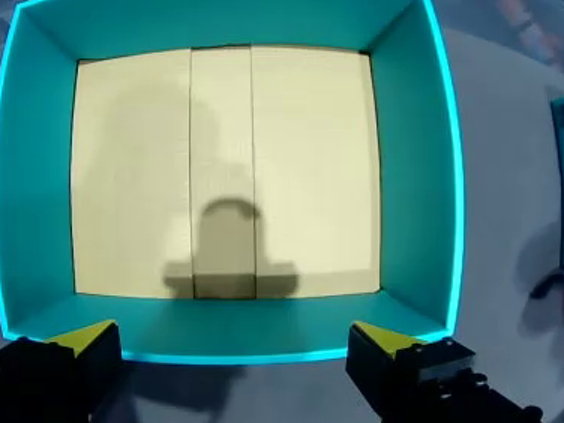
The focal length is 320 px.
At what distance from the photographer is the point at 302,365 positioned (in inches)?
13.59

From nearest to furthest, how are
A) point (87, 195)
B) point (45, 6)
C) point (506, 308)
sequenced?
point (45, 6), point (87, 195), point (506, 308)

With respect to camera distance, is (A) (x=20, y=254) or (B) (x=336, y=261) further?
(B) (x=336, y=261)

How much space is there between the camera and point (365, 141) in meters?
0.35

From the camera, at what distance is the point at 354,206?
0.35 meters

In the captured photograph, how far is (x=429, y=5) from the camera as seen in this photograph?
0.707ft

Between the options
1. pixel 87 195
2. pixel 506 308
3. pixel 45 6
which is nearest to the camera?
pixel 45 6

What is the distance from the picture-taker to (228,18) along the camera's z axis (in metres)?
0.27

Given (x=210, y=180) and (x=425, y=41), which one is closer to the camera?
(x=425, y=41)

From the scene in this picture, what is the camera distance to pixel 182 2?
22.8 cm

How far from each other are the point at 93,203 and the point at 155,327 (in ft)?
0.54

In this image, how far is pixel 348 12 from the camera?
0.860ft

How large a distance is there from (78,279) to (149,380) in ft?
0.49

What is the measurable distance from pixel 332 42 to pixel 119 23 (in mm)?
231

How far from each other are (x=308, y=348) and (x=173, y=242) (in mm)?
186

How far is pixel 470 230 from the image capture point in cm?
37.6

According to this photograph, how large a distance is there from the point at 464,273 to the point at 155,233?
0.39 m

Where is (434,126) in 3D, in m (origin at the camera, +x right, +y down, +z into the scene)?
(0.130, -0.071, 0.240)

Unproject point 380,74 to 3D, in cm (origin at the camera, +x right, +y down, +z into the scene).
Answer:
(11.5, -15.5, 32.8)

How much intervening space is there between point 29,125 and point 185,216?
18.8 centimetres

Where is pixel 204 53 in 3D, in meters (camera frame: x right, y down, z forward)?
(-0.083, -0.179, 0.319)

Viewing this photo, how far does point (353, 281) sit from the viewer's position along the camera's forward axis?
34.6 centimetres

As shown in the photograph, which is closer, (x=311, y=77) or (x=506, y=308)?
(x=311, y=77)
